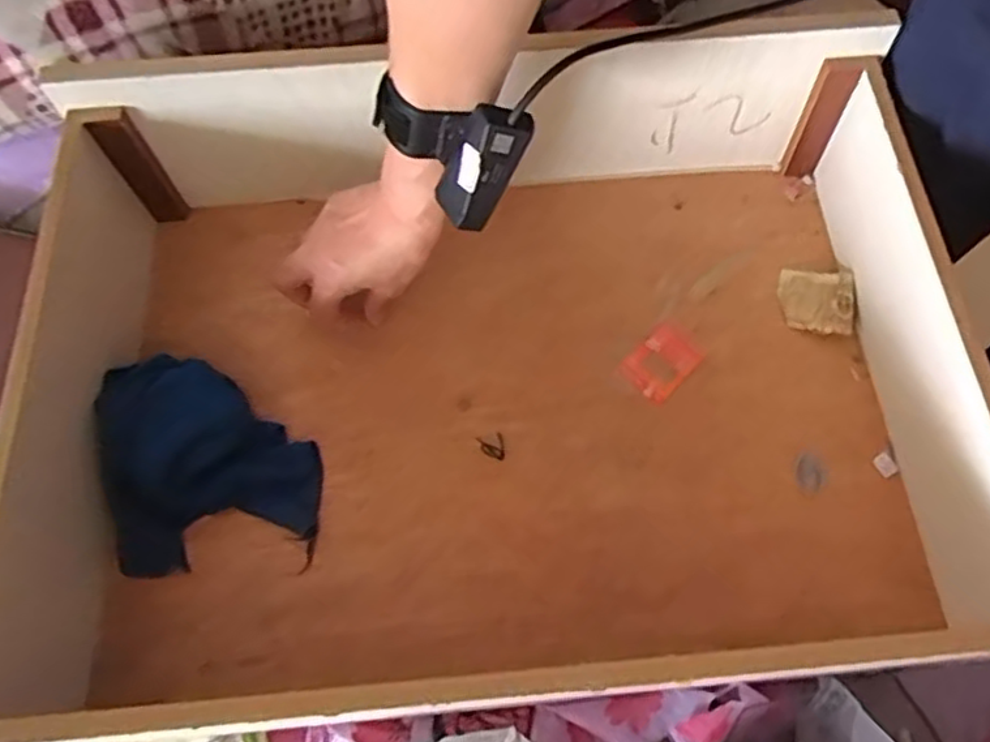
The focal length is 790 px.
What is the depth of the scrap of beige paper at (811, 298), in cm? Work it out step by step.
Opposite edges: (778, 302), (856, 302)
Actual size ≈ 6.0 cm
Apparent size = 856 - 778 = 78 px
Depth = focal length × actual size / apparent size = 790 × 6.0 / 78 = 60.8 cm
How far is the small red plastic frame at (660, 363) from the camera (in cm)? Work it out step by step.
Opposite edges: (634, 388), (687, 335)
Actual size ≈ 5.5 cm
Apparent size = √((687 - 634)² + (388 - 335)²) = 75 px
Depth = focal length × actual size / apparent size = 790 × 5.5 / 75 = 57.9 cm
